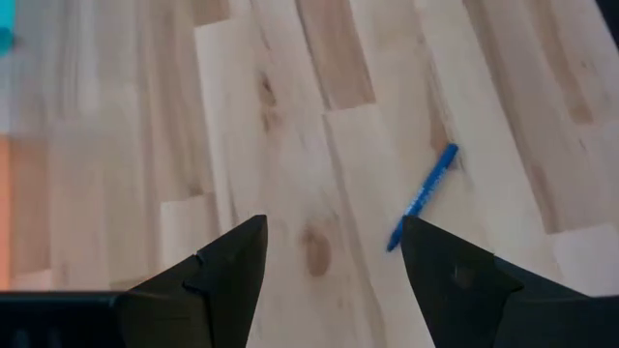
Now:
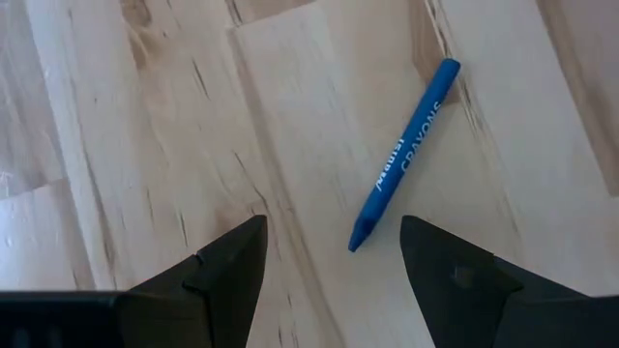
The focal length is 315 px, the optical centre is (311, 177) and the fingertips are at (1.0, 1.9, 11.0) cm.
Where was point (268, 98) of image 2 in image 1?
[344, 158]
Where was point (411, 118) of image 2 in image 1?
[428, 176]
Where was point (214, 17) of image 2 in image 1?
[314, 106]
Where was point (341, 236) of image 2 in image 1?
[382, 243]
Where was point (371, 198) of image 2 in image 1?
[401, 221]
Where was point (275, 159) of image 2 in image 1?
[345, 193]
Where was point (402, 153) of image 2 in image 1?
[422, 195]
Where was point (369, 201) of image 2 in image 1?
[400, 223]
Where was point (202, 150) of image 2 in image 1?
[301, 184]
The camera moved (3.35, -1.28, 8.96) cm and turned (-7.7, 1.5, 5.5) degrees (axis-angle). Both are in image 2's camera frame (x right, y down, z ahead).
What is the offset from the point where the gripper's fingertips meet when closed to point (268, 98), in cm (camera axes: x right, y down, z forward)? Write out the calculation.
Same point in image 1: (344, 158)
Lens distortion: small
Corrected for the turn = (344, 158) rotated by (7.7, -1.5, -5.5) degrees = (332, 112)
Shift in x = 332 - 268 = 64 px
Pixels from centre = 332 - 311 = 21 px
Depth = (focal length * move right - pixels from centre * move ahead) / shift = (315 * 3.35 - 21 * 8.96) / 64 = (1055.25 - 188.16) / 64 = 867.09 / 64 = 13.5 cm
Right of the camera = (x - centre x) * depth / focal length = (268 - 311) * 13.5 / 315 = -1.8 cm
Down from the camera = (y - centre y) * depth / focal length = (98 - 177) * 13.5 / 315 = -3.4 cm
Offset = (right, down, depth) - fingertips = (-1.8, -3.4, 13.5) - (1.0, 1.9, 11.0) = (-2.8, -5.3, 2.5) cm
Would closing now pinch that exact spot? no
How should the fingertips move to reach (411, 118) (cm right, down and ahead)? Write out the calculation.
Same point in image 1: (428, 176)
Lens distortion: small
Corrected for the turn = (428, 176) rotated by (7.7, -1.5, -5.5) degrees = (417, 123)
Shift in x = 417 - 411 = 6 px, too small to triangulate
Depth by eye ~ 12.7 cm
Right of the camera = (x - centre x) * depth / focal length = (411 - 311) * 12.7 / 315 = 4.0 cm
Down from the camera = (y - centre y) * depth / focal length = (118 - 177) * 12.7 / 315 = -2.4 cm
Offset = (right, down, depth) - fingertips = (4.0, -2.4, 12.7) - (1.0, 1.9, 11.0) = (3.0, -4.3, 1.7) cm
Would closing now pinch that exact spot? no
